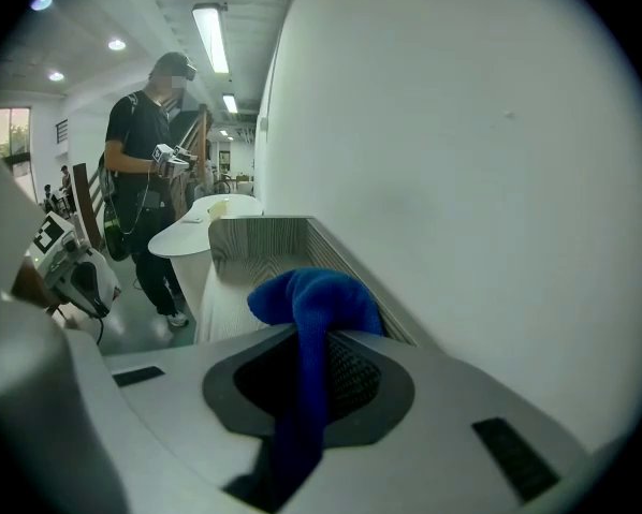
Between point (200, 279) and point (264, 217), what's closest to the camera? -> Point (264, 217) is nearer the lens.
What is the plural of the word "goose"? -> Geese
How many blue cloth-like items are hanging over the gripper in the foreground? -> Just one
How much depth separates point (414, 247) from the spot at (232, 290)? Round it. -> The spot at (232, 290) is 0.06 meters farther back.
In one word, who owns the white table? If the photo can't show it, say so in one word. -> Unknown
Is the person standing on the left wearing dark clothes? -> Yes, they are
